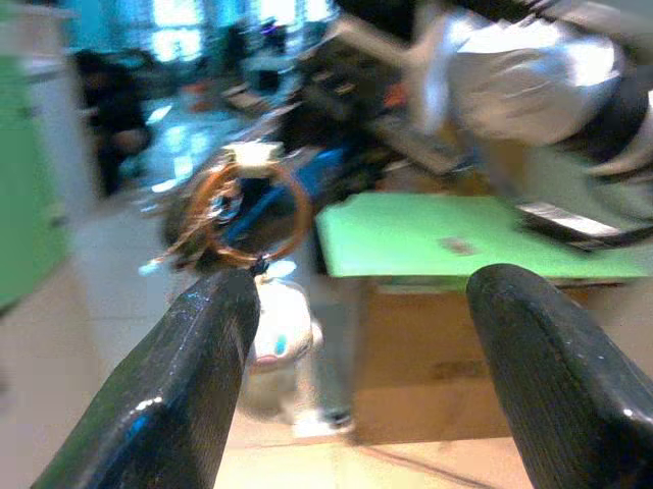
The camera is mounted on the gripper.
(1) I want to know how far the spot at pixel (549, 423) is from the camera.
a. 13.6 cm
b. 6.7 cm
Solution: b. 6.7 cm
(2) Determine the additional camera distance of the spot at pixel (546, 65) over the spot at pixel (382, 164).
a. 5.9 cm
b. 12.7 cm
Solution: a. 5.9 cm
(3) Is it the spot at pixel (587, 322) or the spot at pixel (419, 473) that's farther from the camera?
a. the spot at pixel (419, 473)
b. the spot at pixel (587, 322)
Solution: a. the spot at pixel (419, 473)
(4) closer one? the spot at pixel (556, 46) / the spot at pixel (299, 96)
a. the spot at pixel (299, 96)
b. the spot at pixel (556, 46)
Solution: a. the spot at pixel (299, 96)
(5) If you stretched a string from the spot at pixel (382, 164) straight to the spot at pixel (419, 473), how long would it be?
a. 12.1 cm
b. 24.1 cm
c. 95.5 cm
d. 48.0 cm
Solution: c. 95.5 cm
